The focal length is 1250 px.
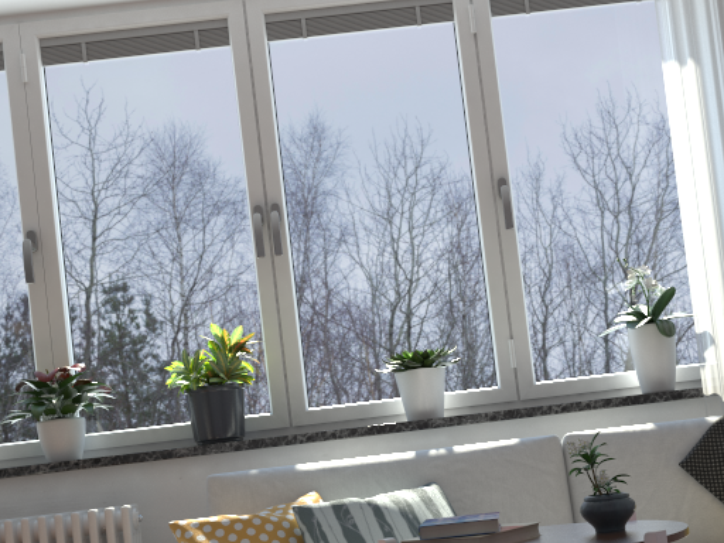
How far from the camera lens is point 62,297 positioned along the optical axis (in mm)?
4220

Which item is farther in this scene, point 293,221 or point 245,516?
point 293,221

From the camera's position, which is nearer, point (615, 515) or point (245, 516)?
point (615, 515)

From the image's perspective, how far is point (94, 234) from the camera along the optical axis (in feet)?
14.1

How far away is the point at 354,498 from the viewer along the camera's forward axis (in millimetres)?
3293

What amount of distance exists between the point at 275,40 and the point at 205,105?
321 millimetres

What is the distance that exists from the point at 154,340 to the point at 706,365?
180 cm

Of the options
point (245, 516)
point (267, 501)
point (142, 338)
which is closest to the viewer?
point (245, 516)

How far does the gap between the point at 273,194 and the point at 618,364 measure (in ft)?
4.23

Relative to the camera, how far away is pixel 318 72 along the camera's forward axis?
4.34m

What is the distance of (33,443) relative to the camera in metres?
4.15

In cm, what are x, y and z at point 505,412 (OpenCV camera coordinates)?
(45, 44, 387)

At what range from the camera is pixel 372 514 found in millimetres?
3249

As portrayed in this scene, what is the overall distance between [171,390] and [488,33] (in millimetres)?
1605

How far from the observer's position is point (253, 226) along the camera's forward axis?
4.15 meters

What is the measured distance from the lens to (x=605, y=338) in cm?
418

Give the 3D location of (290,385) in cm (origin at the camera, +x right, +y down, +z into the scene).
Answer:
(-24, 38, 415)

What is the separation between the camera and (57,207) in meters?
4.29

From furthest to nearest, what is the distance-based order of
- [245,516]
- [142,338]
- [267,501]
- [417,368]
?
[142,338] > [417,368] > [267,501] > [245,516]

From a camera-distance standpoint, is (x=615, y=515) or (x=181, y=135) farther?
(x=181, y=135)

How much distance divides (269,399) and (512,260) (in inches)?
36.7

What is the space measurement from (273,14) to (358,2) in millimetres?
290

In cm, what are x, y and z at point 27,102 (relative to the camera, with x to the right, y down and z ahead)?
(-111, -56, 431)
